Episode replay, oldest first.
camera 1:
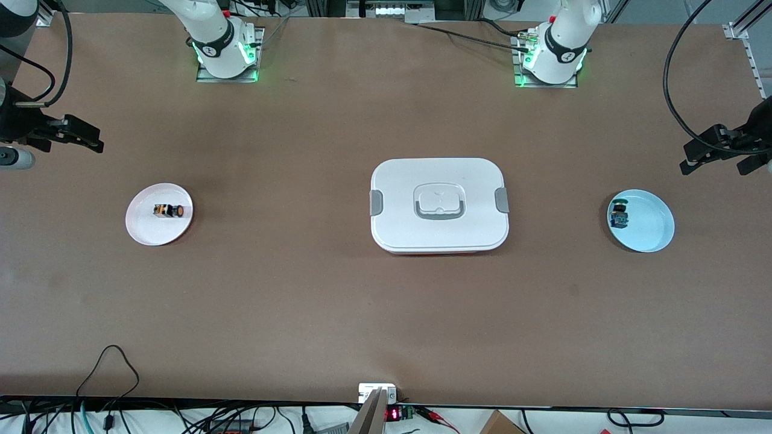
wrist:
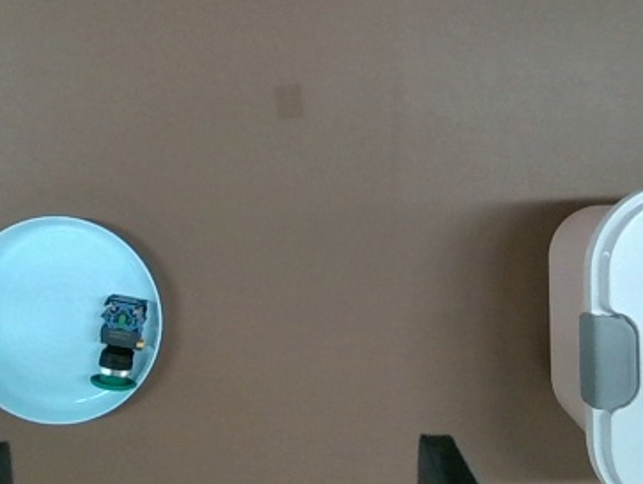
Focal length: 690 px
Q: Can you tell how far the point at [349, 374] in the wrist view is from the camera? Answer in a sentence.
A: The camera is separated from the point at [349, 374] in the wrist view by 63.2 cm.
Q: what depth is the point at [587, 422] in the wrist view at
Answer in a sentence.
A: The photo places the point at [587, 422] in the wrist view at a depth of 51.1 cm.
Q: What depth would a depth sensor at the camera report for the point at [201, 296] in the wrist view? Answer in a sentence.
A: Looking through the camera, the point at [201, 296] in the wrist view is about 61.4 cm away.
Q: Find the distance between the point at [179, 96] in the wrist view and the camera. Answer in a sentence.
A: Looking through the camera, the point at [179, 96] in the wrist view is about 59.5 cm away.
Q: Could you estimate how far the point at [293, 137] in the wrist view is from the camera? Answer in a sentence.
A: Along the camera's viewing axis, the point at [293, 137] in the wrist view is 60.7 cm out.
